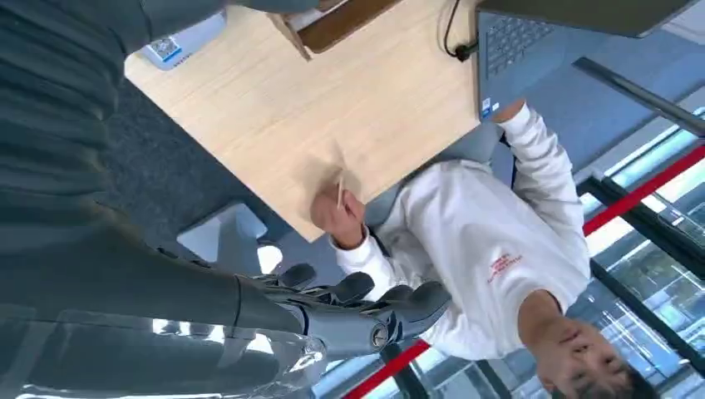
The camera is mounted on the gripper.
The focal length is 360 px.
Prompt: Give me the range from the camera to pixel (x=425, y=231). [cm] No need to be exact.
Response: Approx. 97 cm

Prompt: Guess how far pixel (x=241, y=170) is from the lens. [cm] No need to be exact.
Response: Approx. 54 cm

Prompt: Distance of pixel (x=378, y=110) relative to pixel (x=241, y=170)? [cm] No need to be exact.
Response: Approx. 24 cm

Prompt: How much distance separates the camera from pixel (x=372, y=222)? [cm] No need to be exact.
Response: Approx. 106 cm

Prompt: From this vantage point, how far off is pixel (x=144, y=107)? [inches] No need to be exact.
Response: Approx. 45 in

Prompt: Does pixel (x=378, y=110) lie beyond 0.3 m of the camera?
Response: Yep

